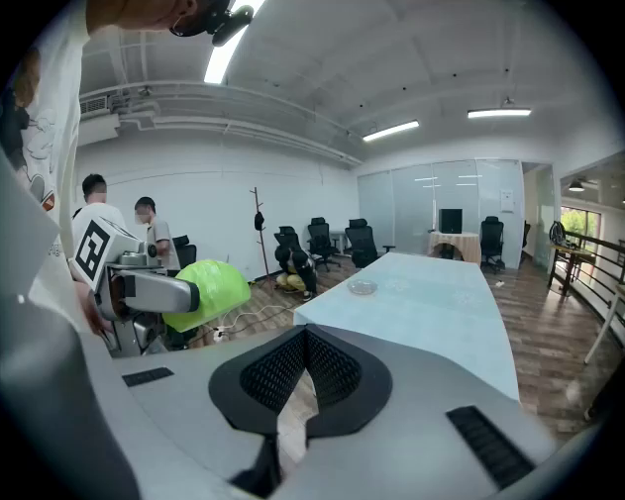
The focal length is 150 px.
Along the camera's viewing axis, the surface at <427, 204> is 10.4 feet out.
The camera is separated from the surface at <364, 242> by 8.0 feet.
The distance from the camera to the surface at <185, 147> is 5.7 feet.
